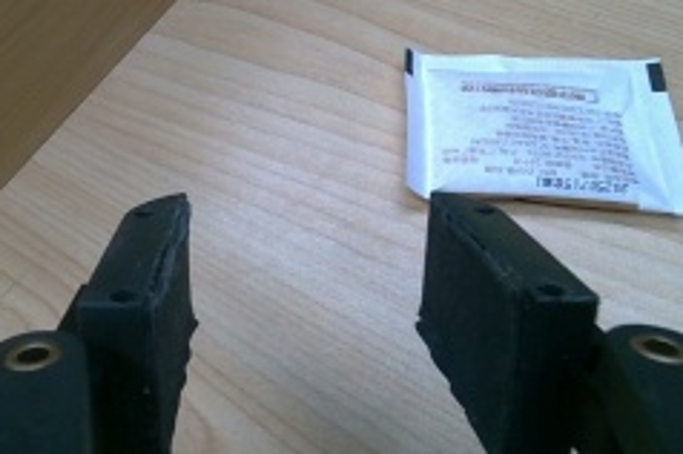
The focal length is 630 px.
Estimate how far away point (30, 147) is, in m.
0.17
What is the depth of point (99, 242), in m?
0.16
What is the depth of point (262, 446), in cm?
13.0
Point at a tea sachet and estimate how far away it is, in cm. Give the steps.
Location: (543, 127)
Edge pixels: (406, 127), (681, 137)
Size in pixels = √((681 - 406)² + (137 - 127)²) = 275 px
Actual size ≈ 6.8 cm
Depth = focal length · actual size / size in pixels = 630 · 6.8 / 275 = 15.6 cm
